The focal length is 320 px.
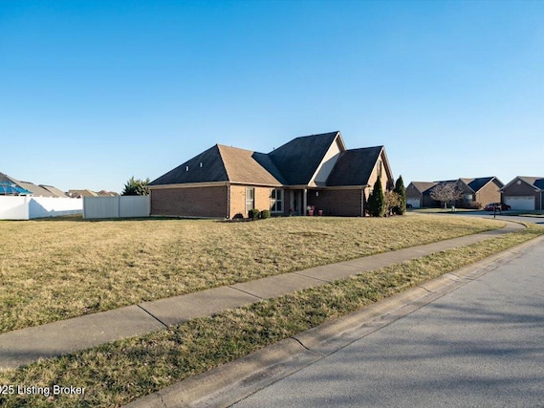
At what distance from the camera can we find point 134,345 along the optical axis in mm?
3856

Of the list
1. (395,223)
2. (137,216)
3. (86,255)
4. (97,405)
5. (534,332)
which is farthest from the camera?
(137,216)

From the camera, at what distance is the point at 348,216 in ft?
89.2

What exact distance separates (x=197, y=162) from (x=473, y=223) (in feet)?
70.8

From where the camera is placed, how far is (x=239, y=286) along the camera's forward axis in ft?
20.9

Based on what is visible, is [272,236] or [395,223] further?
[395,223]

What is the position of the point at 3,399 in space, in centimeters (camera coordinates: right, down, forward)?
(-231, 169, 288)

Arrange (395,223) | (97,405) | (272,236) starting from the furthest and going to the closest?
(395,223)
(272,236)
(97,405)

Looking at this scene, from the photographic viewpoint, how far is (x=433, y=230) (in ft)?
56.0

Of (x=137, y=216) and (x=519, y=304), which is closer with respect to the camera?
(x=519, y=304)

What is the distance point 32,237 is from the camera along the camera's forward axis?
1363 centimetres

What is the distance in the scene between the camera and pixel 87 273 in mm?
7244

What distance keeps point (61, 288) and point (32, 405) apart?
3834 mm

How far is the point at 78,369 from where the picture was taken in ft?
11.0

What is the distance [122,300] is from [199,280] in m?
1.58

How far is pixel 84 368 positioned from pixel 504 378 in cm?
427

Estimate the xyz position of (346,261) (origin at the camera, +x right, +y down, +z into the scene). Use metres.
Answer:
(2.07, 1.59, 8.87)

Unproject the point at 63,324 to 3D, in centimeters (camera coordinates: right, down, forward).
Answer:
(-282, 164, 451)

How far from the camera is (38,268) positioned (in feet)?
25.2

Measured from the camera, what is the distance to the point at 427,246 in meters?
11.7

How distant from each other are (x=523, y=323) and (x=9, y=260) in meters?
11.3

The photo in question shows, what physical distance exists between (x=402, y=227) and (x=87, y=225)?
731 inches

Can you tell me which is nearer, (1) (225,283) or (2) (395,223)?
(1) (225,283)
